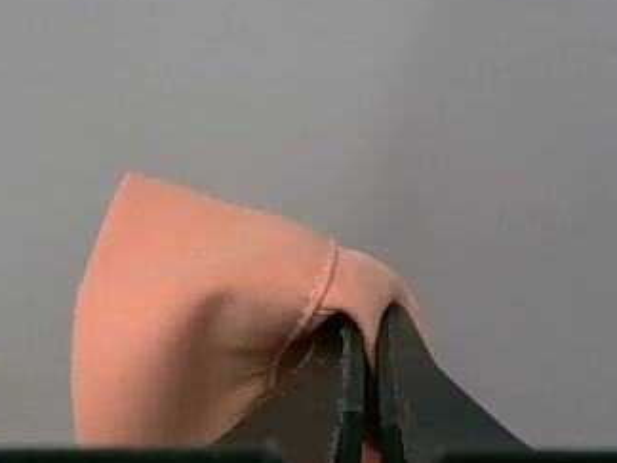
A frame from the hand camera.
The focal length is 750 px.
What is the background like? It is a plain, blurry grey surface.
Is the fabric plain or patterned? Plain
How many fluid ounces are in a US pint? 16 fluid ounces
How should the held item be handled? Grip it firmly but gently, without snagging it.
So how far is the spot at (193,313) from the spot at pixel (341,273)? 25 mm
